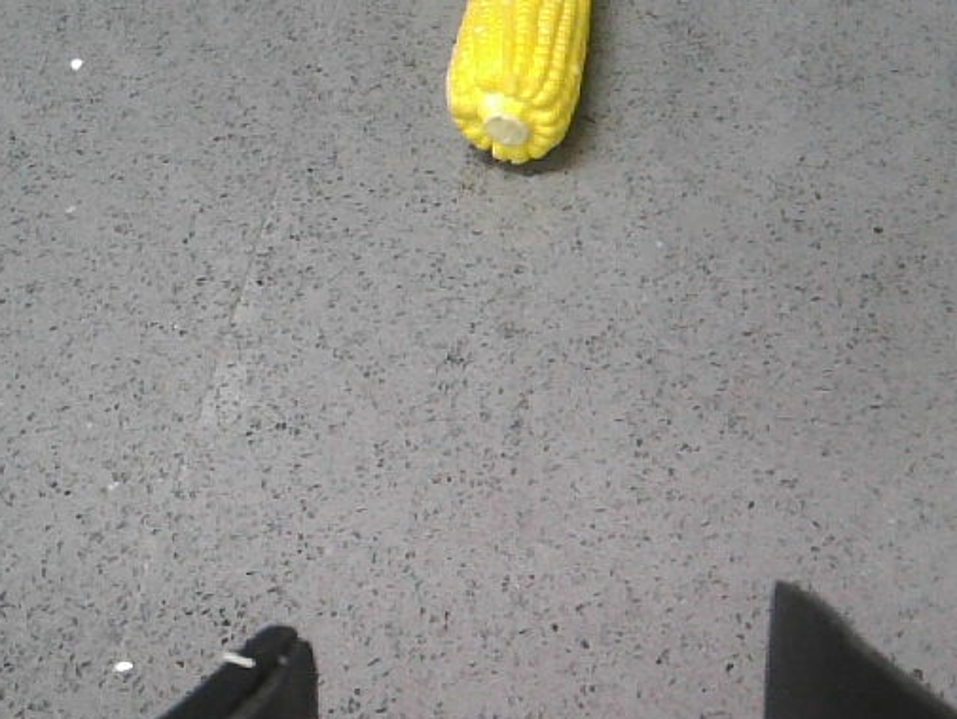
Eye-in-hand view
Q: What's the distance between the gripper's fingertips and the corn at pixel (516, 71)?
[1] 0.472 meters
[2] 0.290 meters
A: 2
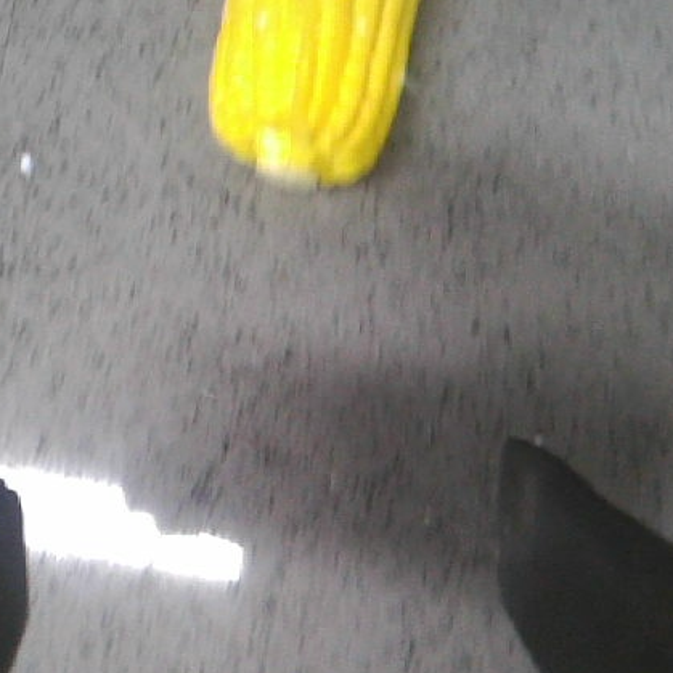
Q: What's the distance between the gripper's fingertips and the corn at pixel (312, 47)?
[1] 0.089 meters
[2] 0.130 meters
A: 2
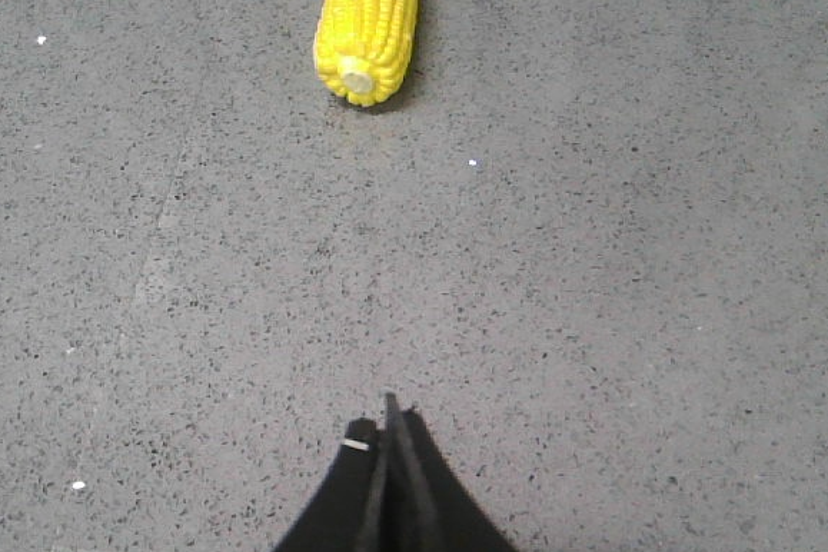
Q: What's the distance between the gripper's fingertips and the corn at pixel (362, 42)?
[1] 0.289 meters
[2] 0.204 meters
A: 1
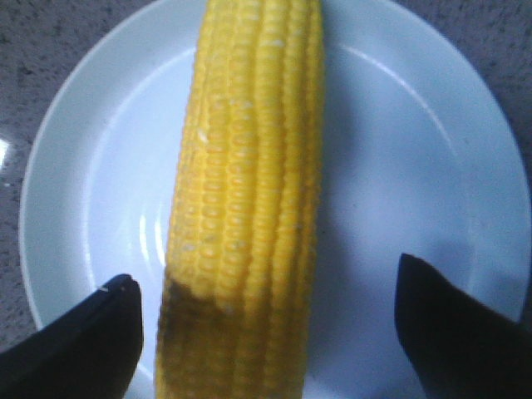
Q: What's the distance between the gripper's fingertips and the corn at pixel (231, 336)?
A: 0.015 meters
